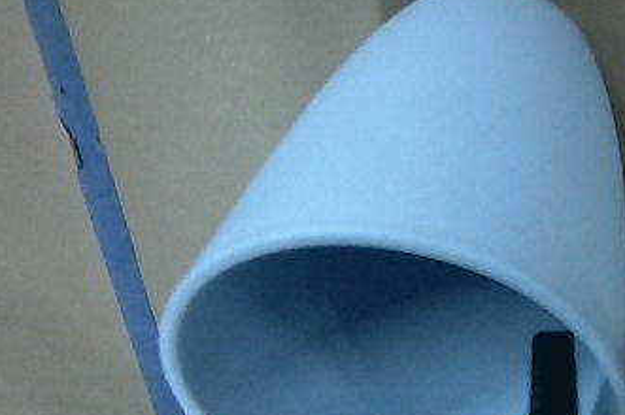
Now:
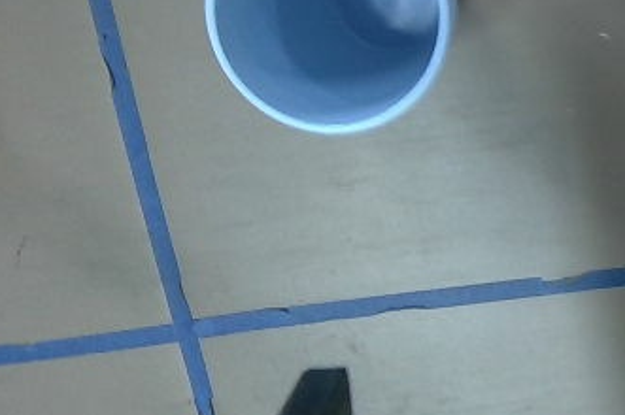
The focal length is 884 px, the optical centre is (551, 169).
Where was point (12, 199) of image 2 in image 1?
out of view
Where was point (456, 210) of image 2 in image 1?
hidden
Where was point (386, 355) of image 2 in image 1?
out of view
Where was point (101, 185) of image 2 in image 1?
[67, 302]
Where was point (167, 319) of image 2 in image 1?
out of view
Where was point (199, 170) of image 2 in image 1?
hidden
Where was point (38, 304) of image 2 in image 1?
out of view
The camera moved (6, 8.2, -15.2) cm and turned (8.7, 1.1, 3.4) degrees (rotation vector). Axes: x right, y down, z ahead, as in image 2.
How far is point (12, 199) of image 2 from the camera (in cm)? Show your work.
Same point in image 1: out of view, so can't triangulate
Depth ≈ 41.1 cm
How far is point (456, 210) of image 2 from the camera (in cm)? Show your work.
Same point in image 1: hidden, so can't triangulate
Depth ≈ 41.1 cm
